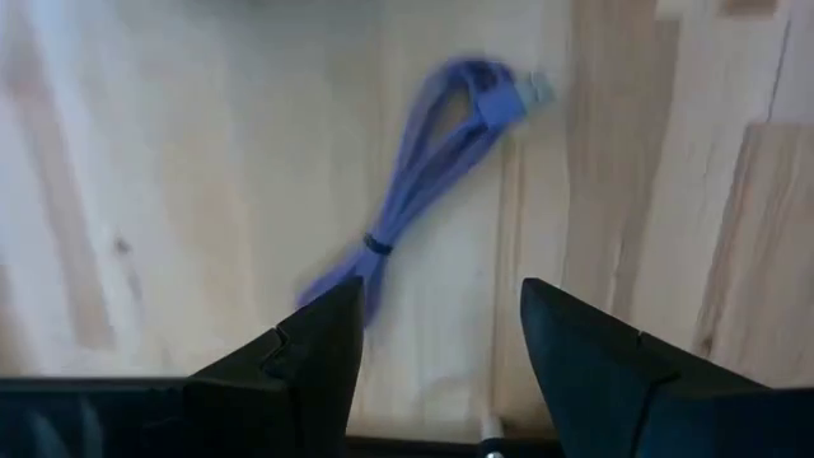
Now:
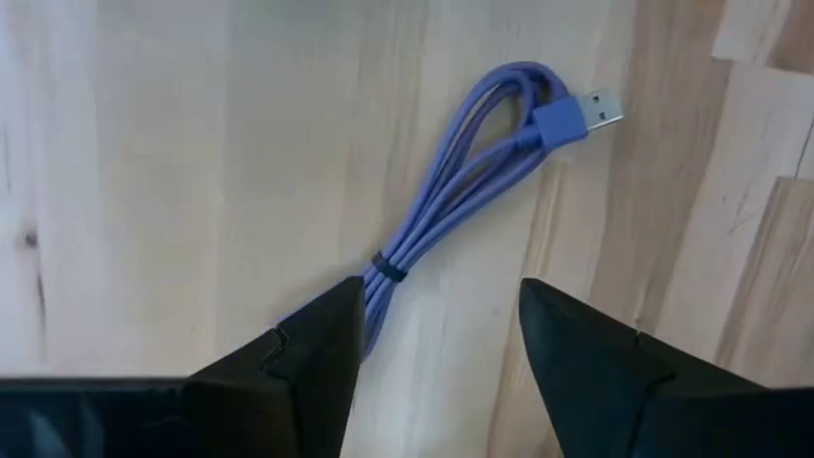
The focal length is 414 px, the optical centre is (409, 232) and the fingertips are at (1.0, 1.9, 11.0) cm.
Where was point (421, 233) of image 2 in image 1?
[399, 214]
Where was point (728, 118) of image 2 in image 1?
[683, 74]
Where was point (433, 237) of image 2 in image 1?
[409, 216]
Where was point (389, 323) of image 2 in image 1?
[387, 290]
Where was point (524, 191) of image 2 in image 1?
[488, 166]
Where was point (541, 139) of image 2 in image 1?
[485, 124]
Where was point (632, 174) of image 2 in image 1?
[590, 136]
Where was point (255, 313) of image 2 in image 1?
[283, 286]
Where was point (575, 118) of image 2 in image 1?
[514, 102]
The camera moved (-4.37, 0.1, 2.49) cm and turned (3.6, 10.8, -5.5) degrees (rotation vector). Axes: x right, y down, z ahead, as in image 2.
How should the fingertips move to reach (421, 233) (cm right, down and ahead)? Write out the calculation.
Same point in image 1: (399, 214)
Lens distortion: small
Without the rotation = (399, 214) rotated by (-3.6, -10.8, 5.5) degrees = (320, 235)
Shift in x = 320 - 421 = -101 px
Pixels from centre = 320 - 409 = -89 px
Depth = (focal length * move right - pixels from centre * move ahead) / shift = (414 * (-4.37) - (-89) * 2.49) / (-101) = (-1809.18 - (-221.61)) / (-101) = -1587.57 / (-101) = 15.7 cm
Right of the camera = (x - centre x) * depth / focal length = (421 - 409) * 15.7 / 414 = 0.5 cm
Down from the camera = (y - centre y) * depth / focal length = (233 - 232) * 15.7 / 414 = 0.0 cm
From the fingertips = (right, down, depth) - fingertips = (0.5, 0.0, 15.7) - (1.0, 1.9, 11.0) = (-0.5, -1.9, 4.7) cm
Between the fingers? no
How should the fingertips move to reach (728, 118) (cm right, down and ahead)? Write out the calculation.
Same point in image 1: (683, 74)
Lens distortion: small
Without the rotation = (683, 74) rotated by (-3.6, -10.8, 5.5) degrees = (589, 137)
Shift in x = 589 - 728 = -139 px
Pixels from centre = 589 - 409 = 180 px
Depth = (focal length * move right - pixels from centre * move ahead) / shift = (414 * (-4.37) - 180 * 2.49) / (-139) = (-1809.18 - 448.2) / (-139) = -2257.38 / (-139) = 16.2 cm
Right of the camera = (x - centre x) * depth / focal length = (728 - 409) * 16.2 / 414 = 12.5 cm
Down from the camera = (y - centre y) * depth / focal length = (118 - 232) * 16.2 / 414 = -4.5 cm
From the fingertips = (right, down, depth) - fingertips = (12.5, -4.5, 16.2) - (1.0, 1.9, 11.0) = (11.5, -6.4, 5.2) cm
Between the fingers? no
